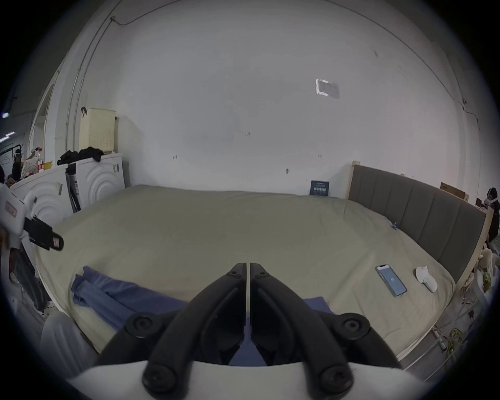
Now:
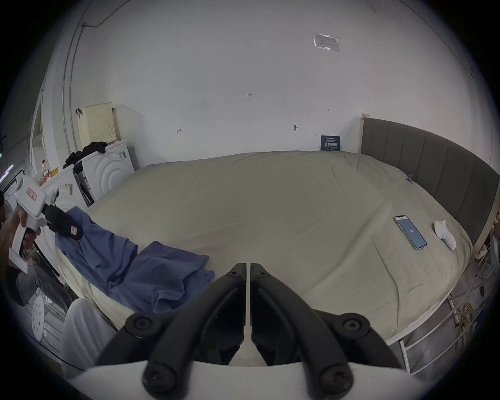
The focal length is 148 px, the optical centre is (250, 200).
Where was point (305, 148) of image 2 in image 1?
[295, 192]
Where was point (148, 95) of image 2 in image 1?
[152, 114]
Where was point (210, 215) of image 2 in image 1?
[197, 256]
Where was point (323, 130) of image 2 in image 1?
[314, 175]
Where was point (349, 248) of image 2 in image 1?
[330, 298]
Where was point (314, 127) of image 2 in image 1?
[305, 171]
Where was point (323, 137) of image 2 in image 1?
[313, 182]
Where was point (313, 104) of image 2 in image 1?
[307, 149]
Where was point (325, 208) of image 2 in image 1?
[310, 258]
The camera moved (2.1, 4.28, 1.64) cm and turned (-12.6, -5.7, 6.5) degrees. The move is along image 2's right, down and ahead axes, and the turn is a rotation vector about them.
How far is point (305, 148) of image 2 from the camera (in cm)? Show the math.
In image 1: (295, 192)
Lens distortion: small
With the camera's turn undone = (295, 192) rotated by (12.6, 5.7, -6.5) degrees = (311, 151)
Disparity in x = 311 - 305 = 6 px, too small to triangulate
Depth by eye ≈ 112.2 cm
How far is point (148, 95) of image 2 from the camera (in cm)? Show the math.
In image 1: (152, 114)
Lens distortion: too large to triangulate
Depth by eye ≈ 92.8 cm
